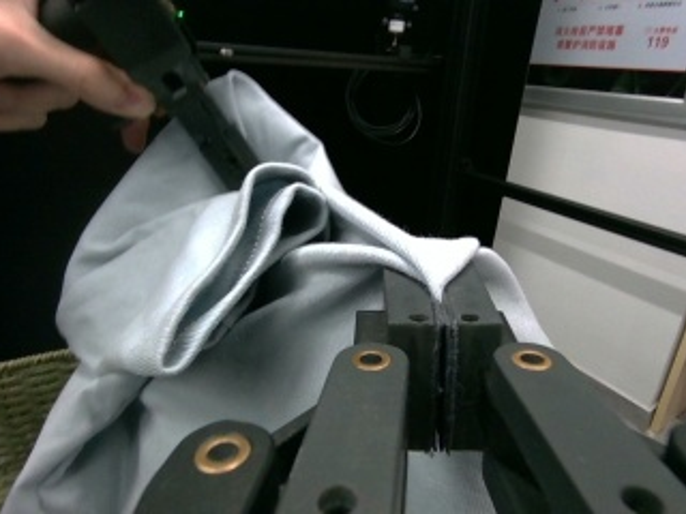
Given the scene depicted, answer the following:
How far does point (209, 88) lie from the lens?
234mm

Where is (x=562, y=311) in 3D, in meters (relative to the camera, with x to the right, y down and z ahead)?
(0.751, 0.186, 1.526)

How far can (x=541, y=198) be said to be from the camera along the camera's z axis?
1217mm

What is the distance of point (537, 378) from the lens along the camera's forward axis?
63mm

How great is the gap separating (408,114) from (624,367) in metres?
1.055

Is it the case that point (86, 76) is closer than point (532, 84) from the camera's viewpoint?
Yes

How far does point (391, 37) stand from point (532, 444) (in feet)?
4.812

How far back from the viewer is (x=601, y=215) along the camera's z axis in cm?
108.0

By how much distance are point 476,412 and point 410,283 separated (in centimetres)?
3.0

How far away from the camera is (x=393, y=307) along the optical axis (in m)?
0.087

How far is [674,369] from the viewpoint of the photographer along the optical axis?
50.46 inches

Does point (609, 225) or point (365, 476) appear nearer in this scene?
point (365, 476)

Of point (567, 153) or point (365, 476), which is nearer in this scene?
point (365, 476)

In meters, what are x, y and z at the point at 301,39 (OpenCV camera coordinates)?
(-0.108, -0.581, 1.252)

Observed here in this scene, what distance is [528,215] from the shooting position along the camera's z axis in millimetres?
1593

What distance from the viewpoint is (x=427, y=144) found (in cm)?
156.6

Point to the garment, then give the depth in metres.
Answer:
(446, 262), 0.103 metres

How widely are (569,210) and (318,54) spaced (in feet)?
2.495

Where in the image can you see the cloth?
(200, 311)
